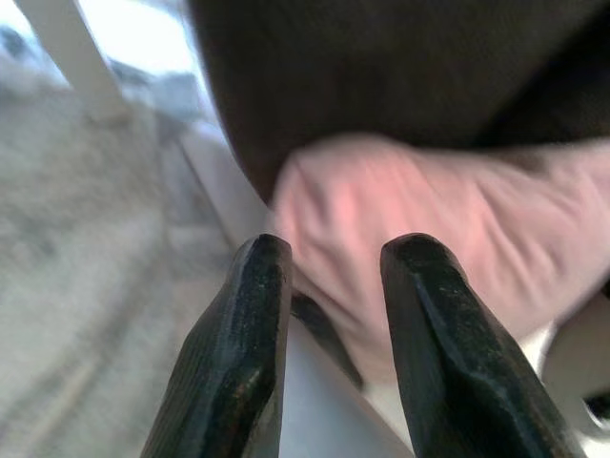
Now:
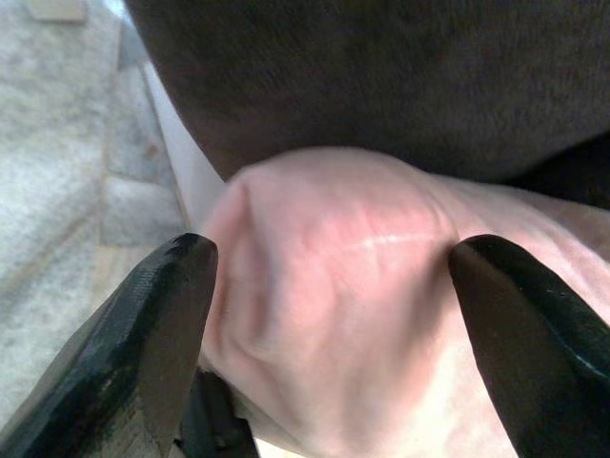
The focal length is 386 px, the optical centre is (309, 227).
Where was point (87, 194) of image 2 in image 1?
[156, 243]
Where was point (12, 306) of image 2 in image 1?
[118, 340]
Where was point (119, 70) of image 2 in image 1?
[162, 146]
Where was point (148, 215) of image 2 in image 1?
[205, 250]
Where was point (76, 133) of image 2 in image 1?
[140, 199]
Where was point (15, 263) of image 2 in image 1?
[114, 307]
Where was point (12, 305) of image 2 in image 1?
[118, 339]
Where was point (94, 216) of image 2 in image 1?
[165, 259]
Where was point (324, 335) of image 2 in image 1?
[353, 226]
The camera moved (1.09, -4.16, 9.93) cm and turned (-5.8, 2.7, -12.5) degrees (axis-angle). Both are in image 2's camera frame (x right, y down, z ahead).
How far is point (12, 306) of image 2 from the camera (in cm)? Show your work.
Match in image 1: (118, 340)
Lens distortion: small
With the camera's turn undone = (118, 340) rotated by (5.8, -2.7, 12.5) degrees = (83, 255)
Shift in x = 83 - 12 = 71 px
Pixels from centre = 83 - 309 = -226 px
Depth = (focal length * move right - pixels from centre * move ahead) / shift = (386 * 1.09 - (-226) * 9.93) / 71 = (420.74 - (-2244.18)) / 71 = 2664.92 / 71 = 37.5 cm
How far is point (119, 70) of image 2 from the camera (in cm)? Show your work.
Match in image 1: (162, 146)
Lens distortion: small
With the camera's turn undone = (162, 146) rotated by (5.8, -2.7, 12.5) degrees = (163, 69)
Shift in x = 163 - 119 = 44 px
Pixels from centre = 163 - 309 = -146 px
Depth = (focal length * move right - pixels from centre * move ahead) / shift = (386 * 1.09 - (-146) * 9.93) / 44 = (420.74 - (-1449.78)) / 44 = 1870.52 / 44 = 42.5 cm
